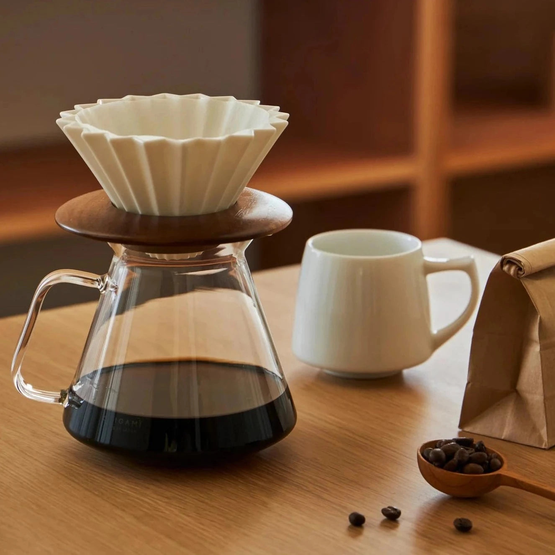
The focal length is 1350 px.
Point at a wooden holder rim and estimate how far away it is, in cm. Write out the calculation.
Position in the image: (175, 228)
Endpoints: (58, 223), (289, 221)
Apparent size = sqrt((289 - 58)**2 + (223 - 221)**2) = 231 px
Real size ~ 11.1 cm
Depth = focal length * real size / apparent size = 1350 * 11.1 / 231 = 64.9 cm
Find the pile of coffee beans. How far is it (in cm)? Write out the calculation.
Position in the image: (462, 456)
Endpoints: (423, 450), (502, 463)
Apparent size = sqrt((502 - 423)**2 + (463 - 450)**2) = 80 px
Real size ~ 4.0 cm
Depth = focal length * real size / apparent size = 1350 * 4.0 / 80 = 67.5 cm
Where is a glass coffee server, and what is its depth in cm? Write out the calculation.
Position in the image: (172, 335)
Endpoints: (165, 217), (181, 461)
Apparent size = sqrt((181 - 165)**2 + (461 - 217)**2) = 245 px
Real size ~ 12.2 cm
Depth = focal length * real size / apparent size = 1350 * 12.2 / 245 = 67.2 cm
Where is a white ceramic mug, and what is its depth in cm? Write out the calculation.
Position in the image: (369, 302)
Endpoints: (294, 321), (476, 276)
Apparent size = sqrt((476 - 294)**2 + (321 - 276)**2) = 187 px
Real size ~ 11.0 cm
Depth = focal length * real size / apparent size = 1350 * 11.0 / 187 = 79.4 cm
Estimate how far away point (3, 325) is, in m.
0.928
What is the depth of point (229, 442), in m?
0.675
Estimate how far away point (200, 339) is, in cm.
67.7
